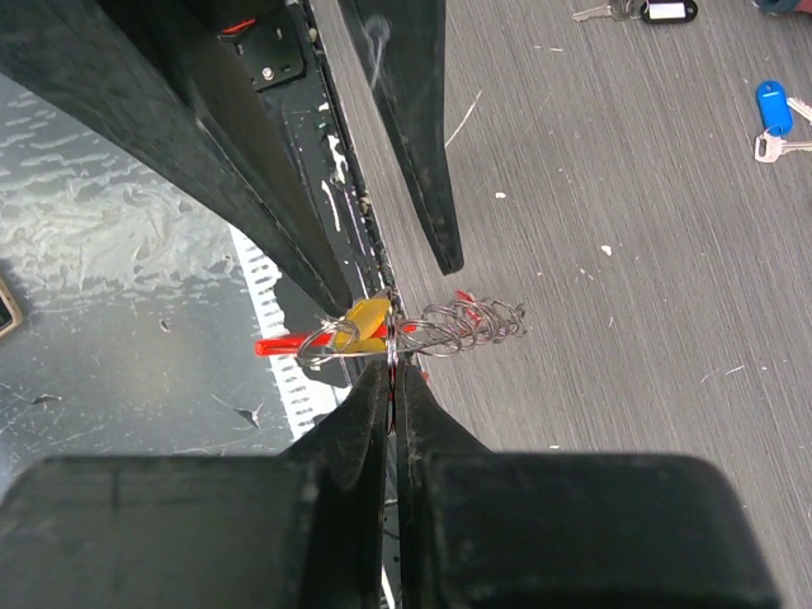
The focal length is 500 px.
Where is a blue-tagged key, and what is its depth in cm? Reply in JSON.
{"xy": [777, 114], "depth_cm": 41.7}
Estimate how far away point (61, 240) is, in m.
0.495
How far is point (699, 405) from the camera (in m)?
0.437
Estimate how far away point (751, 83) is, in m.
0.423
